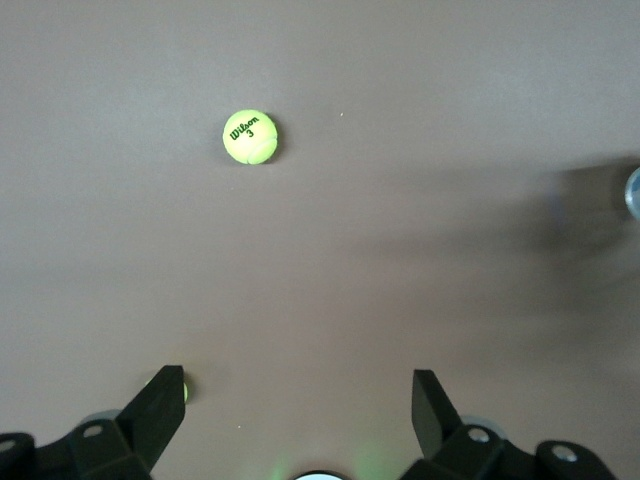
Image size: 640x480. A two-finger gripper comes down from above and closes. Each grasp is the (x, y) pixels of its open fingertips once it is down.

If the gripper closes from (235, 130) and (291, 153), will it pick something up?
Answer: No

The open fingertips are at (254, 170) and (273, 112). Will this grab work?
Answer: Yes

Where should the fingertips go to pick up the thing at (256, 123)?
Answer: [[251, 170], [252, 102]]

